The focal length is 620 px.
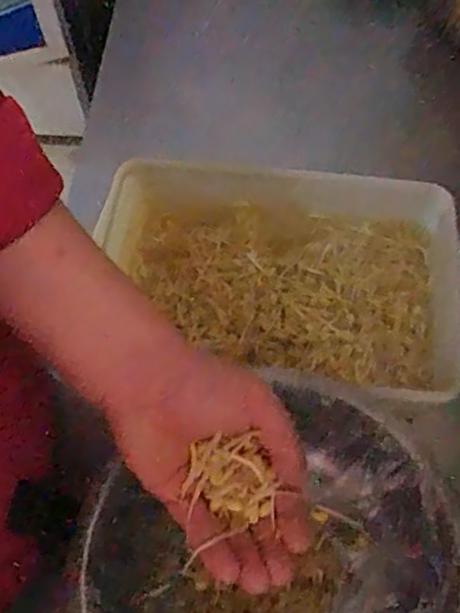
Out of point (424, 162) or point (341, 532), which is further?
point (424, 162)

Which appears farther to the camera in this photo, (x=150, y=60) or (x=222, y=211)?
(x=222, y=211)

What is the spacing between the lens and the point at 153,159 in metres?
0.60

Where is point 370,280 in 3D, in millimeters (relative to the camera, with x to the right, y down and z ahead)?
(137, -25, 606)

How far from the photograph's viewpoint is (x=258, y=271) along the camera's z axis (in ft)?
2.00

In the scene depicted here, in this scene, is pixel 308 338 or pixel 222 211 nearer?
pixel 308 338

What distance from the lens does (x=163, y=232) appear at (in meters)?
0.63

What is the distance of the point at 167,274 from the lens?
61.6 centimetres

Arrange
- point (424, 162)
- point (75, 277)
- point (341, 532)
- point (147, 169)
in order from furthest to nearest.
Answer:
point (147, 169), point (424, 162), point (341, 532), point (75, 277)

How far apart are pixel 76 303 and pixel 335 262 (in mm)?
322

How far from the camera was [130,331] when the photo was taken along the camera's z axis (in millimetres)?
368

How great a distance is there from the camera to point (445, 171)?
56.2 centimetres

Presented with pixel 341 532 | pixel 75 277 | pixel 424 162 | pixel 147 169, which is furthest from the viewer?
pixel 147 169

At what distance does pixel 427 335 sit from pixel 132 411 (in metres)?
0.32

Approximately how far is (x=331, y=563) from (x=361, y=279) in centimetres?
26.0

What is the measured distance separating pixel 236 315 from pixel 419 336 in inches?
6.76

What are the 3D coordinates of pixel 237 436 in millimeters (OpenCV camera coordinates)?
(4, 78, 371)

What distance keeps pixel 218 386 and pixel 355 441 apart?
16.7 cm

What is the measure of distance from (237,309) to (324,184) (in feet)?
0.49

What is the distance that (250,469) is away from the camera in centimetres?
37.7

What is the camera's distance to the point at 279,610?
49.7 centimetres

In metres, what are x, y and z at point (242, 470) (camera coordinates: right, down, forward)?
(0.008, 0.099, 0.377)

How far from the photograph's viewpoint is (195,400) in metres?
0.37
